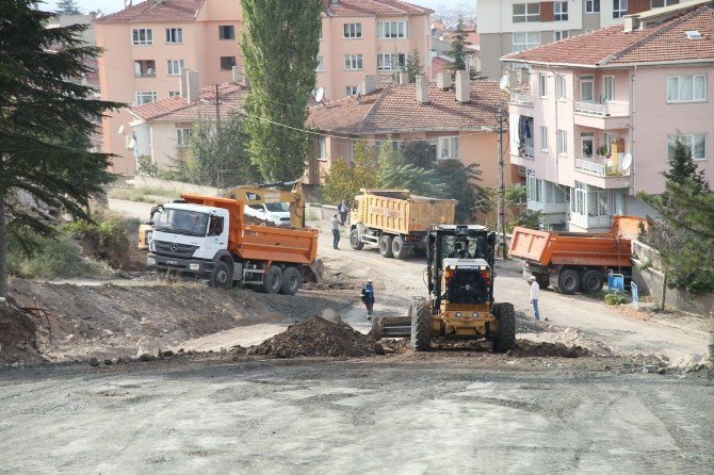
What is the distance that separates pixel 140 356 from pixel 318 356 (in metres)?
3.44

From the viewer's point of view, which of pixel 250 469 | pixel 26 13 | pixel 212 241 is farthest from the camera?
pixel 212 241

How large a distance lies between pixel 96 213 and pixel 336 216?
11.6 metres

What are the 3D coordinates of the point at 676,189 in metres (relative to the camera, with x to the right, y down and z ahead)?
(6.31, -0.96, 24.31)

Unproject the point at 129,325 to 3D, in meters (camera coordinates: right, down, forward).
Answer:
(-5.30, 2.05, 28.64)

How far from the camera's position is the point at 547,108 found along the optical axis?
57.8 meters

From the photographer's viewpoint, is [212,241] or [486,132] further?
[486,132]

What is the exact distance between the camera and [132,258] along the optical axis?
130 feet

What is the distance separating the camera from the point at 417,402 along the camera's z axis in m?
17.3

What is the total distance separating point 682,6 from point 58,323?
38.0 metres

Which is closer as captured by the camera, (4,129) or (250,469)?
(250,469)

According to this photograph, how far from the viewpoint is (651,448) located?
14375 mm

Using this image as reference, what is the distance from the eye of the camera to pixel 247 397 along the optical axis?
17797 millimetres

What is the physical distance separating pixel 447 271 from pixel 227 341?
24.2ft

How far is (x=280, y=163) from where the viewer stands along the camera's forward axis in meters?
64.7

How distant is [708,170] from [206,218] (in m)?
26.0

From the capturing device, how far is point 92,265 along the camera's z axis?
3453cm

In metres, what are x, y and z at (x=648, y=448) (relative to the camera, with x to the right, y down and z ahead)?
(3.41, 2.48, 14.38)

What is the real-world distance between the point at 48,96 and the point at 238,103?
5025 centimetres

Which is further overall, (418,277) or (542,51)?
(542,51)

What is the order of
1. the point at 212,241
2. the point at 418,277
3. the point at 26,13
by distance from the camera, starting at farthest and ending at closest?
the point at 418,277, the point at 212,241, the point at 26,13

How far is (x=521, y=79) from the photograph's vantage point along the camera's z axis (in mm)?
65688

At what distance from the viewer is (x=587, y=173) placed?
176ft
